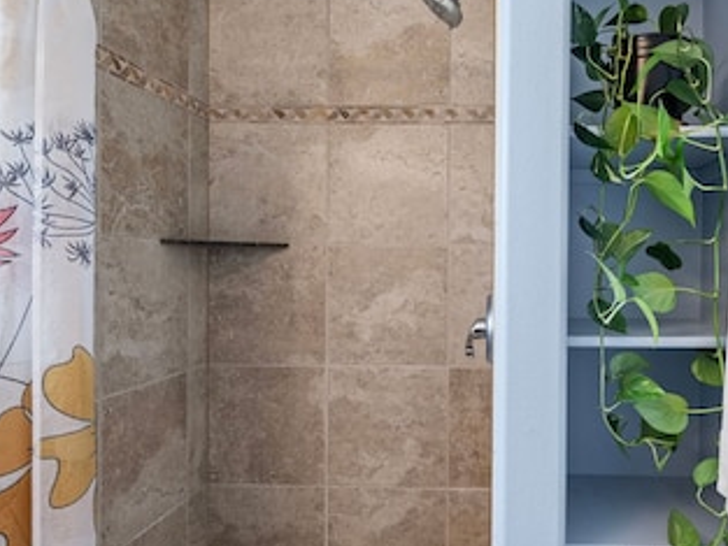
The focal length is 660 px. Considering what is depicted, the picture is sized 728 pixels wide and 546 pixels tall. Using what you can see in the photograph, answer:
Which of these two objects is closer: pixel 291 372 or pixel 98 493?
pixel 98 493

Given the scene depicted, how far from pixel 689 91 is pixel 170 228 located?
1.49 meters

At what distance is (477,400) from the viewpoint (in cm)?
209

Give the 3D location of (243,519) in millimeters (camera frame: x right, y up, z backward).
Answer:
(-367, -790, -2225)

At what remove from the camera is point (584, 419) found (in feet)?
5.12

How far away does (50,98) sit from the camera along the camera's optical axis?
4.24 ft

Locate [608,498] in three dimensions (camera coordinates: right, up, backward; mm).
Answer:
(531, -490, -1366)

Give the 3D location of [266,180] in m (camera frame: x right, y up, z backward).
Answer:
(-0.29, 0.30, -2.21)

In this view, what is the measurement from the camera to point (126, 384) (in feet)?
6.05

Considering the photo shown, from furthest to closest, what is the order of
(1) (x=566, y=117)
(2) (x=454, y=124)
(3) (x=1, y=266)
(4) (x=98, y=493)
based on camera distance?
1. (2) (x=454, y=124)
2. (4) (x=98, y=493)
3. (3) (x=1, y=266)
4. (1) (x=566, y=117)

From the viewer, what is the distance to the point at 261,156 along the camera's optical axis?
2.21m

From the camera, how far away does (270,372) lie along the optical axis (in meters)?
2.21

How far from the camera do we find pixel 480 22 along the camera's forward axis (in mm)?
2059

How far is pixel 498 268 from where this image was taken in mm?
1033

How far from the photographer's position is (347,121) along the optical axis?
2148 millimetres

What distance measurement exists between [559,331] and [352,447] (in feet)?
4.29

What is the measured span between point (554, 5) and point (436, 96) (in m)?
1.13

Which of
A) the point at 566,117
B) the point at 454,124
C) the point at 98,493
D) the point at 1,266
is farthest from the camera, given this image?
the point at 454,124

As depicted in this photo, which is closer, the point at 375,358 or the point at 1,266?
the point at 1,266

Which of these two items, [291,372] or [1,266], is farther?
[291,372]

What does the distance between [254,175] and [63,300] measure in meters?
0.99

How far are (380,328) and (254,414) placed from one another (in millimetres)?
489

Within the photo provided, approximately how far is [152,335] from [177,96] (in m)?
0.70
